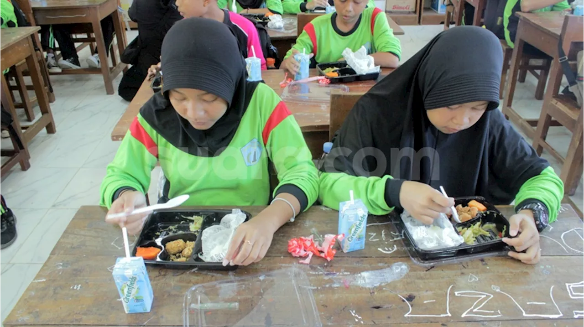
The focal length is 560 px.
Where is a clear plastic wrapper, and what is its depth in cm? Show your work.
Pixel: (310, 93)
Edge pixels: (280, 96), (348, 90)
Span in pixels = √((348 − 280)² + (96 − 90)²) = 68 px
True span ≈ 21.5 cm
Distance = focal length × true span / span in pixels = 560 × 21.5 / 68 = 177.1 cm
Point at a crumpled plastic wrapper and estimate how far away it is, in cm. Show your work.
Pixel: (432, 233)
Edge pixels: (402, 220), (463, 241)
Span in pixels = √((463 − 402)² + (241 − 220)²) = 65 px
True span ≈ 11.7 cm
Distance = focal length × true span / span in pixels = 560 × 11.7 / 65 = 100.8 cm
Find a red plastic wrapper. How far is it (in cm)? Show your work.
Pixel: (314, 247)
Edge pixels: (288, 250), (342, 239)
Span in pixels = √((342 − 288)² + (250 − 239)²) = 55 px
True span ≈ 9.8 cm
Distance = focal length × true span / span in pixels = 560 × 9.8 / 55 = 99.8 cm
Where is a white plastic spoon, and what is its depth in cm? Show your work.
Pixel: (153, 207)
Edge pixels: (106, 218), (188, 198)
Span in pixels = √((188 − 106)² + (218 − 198)²) = 84 px
True span ≈ 15.7 cm
Distance = focal length × true span / span in pixels = 560 × 15.7 / 84 = 104.7 cm
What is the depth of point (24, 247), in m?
1.805
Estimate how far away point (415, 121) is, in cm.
116.9
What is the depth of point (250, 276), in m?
0.936
